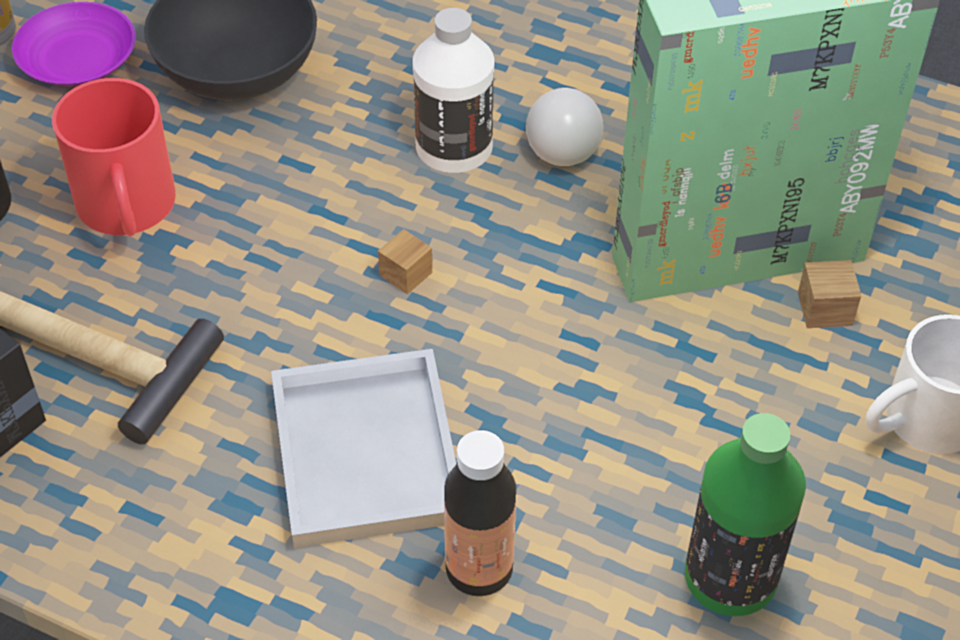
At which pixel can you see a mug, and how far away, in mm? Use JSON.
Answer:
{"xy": [121, 174], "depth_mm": 1308}

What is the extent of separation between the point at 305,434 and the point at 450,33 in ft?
1.136

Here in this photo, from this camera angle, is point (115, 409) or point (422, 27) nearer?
point (115, 409)

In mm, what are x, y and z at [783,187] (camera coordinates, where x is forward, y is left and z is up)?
(1270, -234, 102)

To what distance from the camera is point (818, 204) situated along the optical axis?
4.252 feet

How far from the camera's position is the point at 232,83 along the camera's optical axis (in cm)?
142.2

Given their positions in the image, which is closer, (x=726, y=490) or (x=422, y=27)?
(x=726, y=490)

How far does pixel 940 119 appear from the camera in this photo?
1.475 m

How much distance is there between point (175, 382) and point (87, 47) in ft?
1.380

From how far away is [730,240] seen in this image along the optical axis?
130.6 cm

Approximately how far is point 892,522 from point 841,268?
0.713 feet

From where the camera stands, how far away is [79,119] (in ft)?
4.497

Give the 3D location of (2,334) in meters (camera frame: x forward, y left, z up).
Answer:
(1.192, 0.346, -0.011)

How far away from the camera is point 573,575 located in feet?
3.873

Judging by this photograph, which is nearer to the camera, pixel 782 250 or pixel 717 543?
pixel 717 543

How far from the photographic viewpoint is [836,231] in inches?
52.30

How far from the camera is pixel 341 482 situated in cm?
122.5

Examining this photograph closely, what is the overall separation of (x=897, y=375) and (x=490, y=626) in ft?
1.192

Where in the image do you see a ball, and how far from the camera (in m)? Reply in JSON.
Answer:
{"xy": [564, 127], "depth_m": 1.385}
